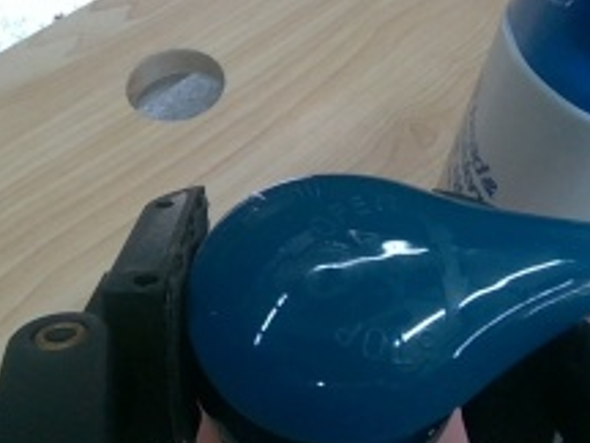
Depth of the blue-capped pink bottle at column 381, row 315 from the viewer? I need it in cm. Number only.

7.3

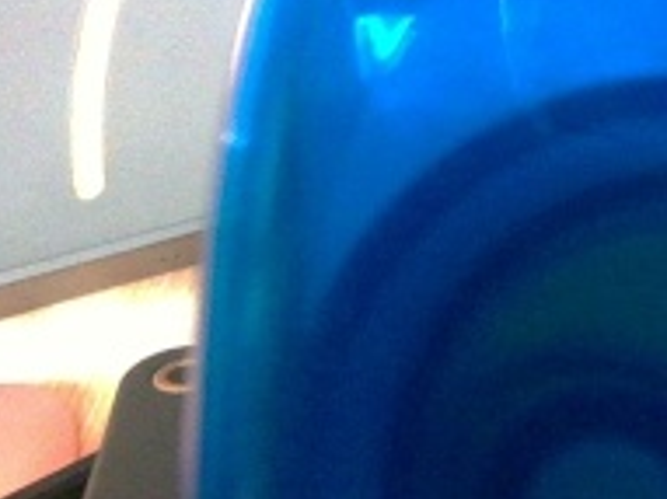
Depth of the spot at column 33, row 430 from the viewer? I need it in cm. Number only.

17.2

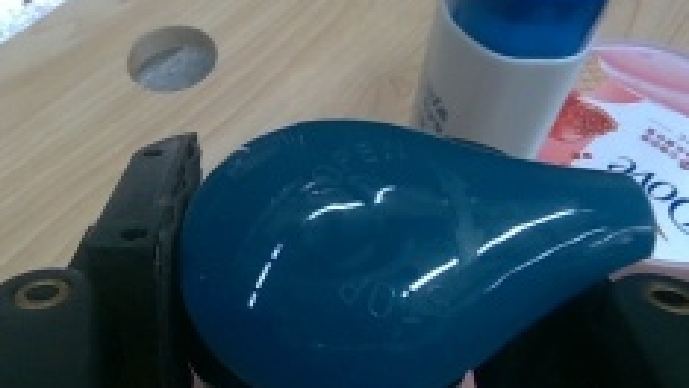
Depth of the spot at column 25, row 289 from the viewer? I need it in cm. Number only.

7.0

